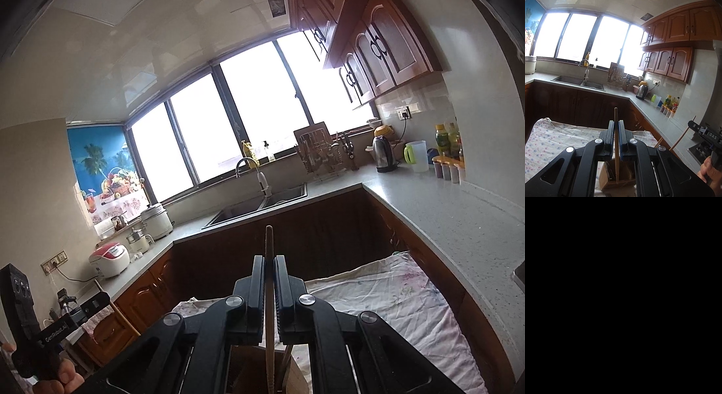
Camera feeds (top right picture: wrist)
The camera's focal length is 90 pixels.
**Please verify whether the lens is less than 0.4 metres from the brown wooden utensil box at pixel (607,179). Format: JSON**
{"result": true}

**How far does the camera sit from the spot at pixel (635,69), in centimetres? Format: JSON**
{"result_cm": 198.5}

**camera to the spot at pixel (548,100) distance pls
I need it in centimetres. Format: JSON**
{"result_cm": 97.4}

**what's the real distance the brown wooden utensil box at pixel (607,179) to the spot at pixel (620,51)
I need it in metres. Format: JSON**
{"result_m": 1.989}

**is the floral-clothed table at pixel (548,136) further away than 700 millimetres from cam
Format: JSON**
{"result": false}

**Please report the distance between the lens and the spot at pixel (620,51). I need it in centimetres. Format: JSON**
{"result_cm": 176.8}

